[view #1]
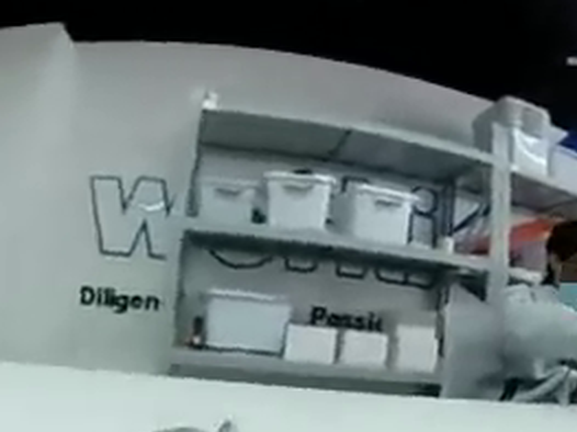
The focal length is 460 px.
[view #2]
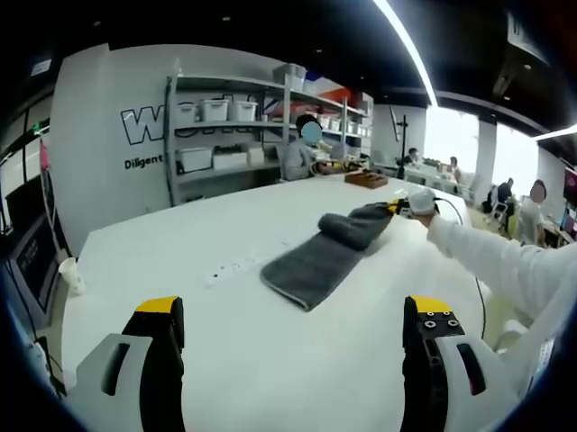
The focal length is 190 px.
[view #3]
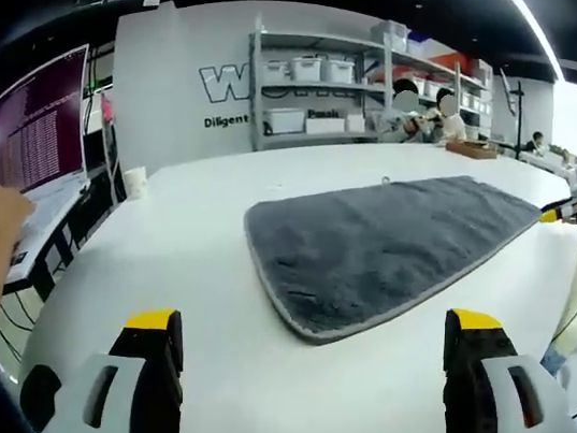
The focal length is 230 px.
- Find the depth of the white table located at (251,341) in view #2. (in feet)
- 0.9ft
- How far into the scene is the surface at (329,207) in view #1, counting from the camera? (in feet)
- 7.2ft
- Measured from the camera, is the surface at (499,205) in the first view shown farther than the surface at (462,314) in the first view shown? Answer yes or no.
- Yes
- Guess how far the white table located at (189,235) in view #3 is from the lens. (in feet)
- 1.2ft
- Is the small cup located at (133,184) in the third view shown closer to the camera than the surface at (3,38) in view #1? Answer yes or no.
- Yes
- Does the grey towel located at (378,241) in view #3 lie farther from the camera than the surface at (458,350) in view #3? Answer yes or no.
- Yes
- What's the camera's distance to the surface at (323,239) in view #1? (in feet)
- 6.5ft
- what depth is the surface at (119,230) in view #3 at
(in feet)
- 1.3ft
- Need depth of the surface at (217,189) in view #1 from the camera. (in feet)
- 7.0ft
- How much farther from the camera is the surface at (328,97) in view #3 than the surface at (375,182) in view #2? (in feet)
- 4.6ft
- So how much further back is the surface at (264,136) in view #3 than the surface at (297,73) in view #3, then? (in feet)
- 1.3ft
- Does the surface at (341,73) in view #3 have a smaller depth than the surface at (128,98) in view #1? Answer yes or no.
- Yes
